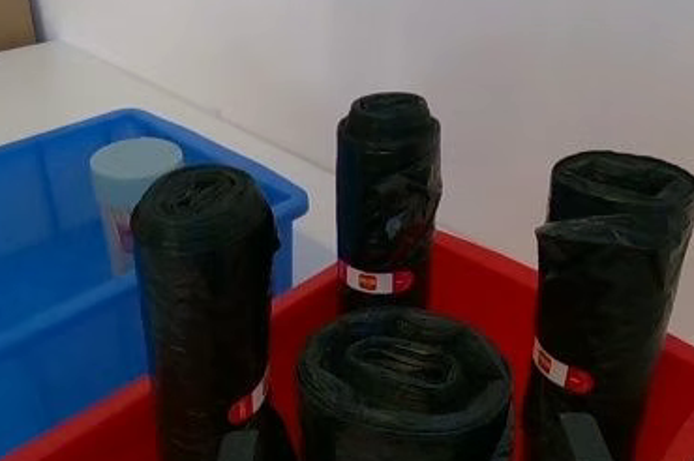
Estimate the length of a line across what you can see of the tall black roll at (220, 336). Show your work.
Actual size ≈ 3.7 cm
Edges: (148, 345), (269, 331)
Size in pixels = √((269 - 148)² + (345 - 331)²) = 122 px
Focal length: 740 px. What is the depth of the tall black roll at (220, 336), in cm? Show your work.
Depth = focal length · actual size / size in pixels = 740 · 3.7 / 122 = 22.4 cm
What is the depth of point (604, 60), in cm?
39.1
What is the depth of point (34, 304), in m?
0.423
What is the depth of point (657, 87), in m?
0.376
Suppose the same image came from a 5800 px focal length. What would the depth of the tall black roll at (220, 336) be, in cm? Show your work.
Depth = focal length · actual size / size in pixels = 5800 · 3.7 / 122 = 175.9 cm
